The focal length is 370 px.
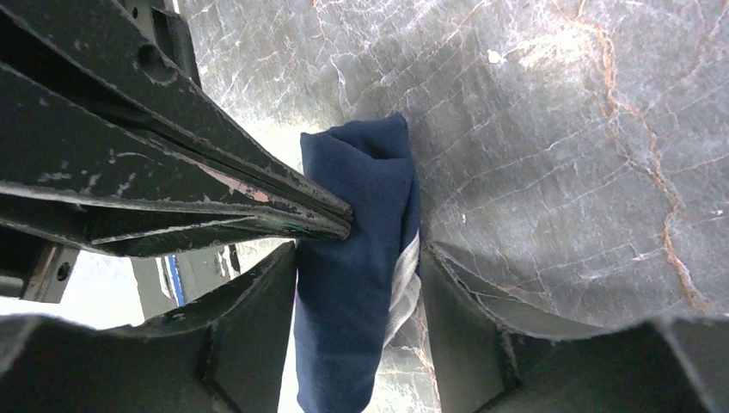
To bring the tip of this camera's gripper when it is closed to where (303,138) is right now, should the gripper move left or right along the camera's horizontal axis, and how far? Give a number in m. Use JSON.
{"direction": "left", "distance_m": 0.022}

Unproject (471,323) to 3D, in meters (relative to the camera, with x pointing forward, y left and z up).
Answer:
(0.082, -0.024, -0.026)

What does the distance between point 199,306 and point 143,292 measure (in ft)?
0.78

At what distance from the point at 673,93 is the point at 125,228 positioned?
6.44 inches

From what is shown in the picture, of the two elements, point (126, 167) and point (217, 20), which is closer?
point (126, 167)

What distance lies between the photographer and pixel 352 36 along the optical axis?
0.16m

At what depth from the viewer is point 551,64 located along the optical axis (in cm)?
12.0

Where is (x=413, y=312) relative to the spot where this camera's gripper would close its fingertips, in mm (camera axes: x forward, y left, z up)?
(12, -24, -29)

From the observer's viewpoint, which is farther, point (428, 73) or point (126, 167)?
point (428, 73)

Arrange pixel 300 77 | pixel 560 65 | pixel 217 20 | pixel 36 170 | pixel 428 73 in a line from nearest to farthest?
pixel 36 170 < pixel 560 65 < pixel 428 73 < pixel 300 77 < pixel 217 20

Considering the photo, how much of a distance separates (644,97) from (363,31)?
0.10 meters

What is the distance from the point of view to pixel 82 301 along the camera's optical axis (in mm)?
346

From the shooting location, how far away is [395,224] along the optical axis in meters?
0.14

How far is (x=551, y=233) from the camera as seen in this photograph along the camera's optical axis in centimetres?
12.7

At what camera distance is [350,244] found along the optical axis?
137mm

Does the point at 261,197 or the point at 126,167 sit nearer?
the point at 126,167

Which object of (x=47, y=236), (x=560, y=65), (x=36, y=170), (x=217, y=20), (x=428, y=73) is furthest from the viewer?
(x=217, y=20)

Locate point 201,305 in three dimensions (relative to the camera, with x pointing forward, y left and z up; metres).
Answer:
(0.085, 0.037, -0.022)

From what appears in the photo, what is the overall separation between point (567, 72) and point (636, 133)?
28 millimetres

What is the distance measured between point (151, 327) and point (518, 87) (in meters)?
0.13

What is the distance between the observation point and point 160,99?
0.280 ft

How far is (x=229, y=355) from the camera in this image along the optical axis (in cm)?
7.3

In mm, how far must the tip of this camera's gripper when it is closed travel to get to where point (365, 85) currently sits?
69

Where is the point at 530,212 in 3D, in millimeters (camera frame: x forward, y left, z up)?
(130, -59, -2)

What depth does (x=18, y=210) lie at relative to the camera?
8.2 cm

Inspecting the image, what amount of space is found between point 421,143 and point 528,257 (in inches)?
2.30

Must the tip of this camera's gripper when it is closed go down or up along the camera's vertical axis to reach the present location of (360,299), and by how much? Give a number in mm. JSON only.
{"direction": "down", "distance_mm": 18}
